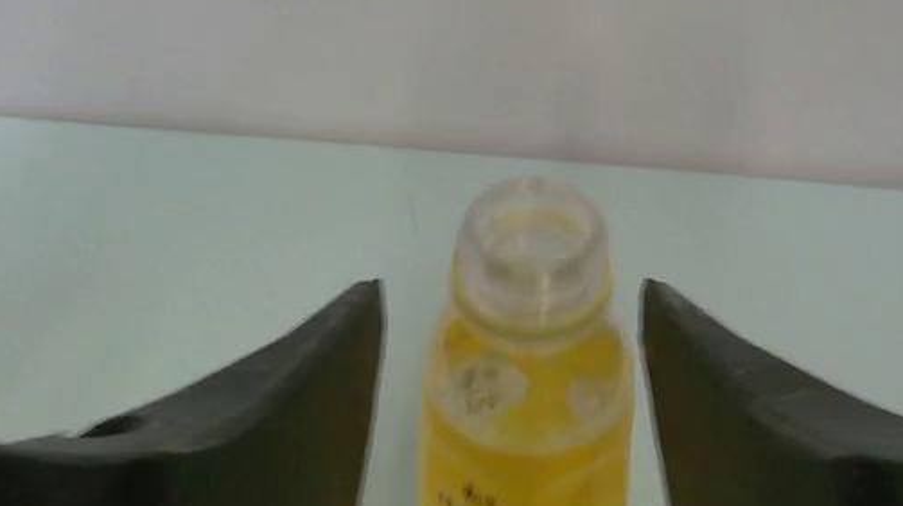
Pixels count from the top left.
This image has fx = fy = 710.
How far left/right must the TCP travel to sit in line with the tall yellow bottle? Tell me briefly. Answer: Best guess: 0.003m right.
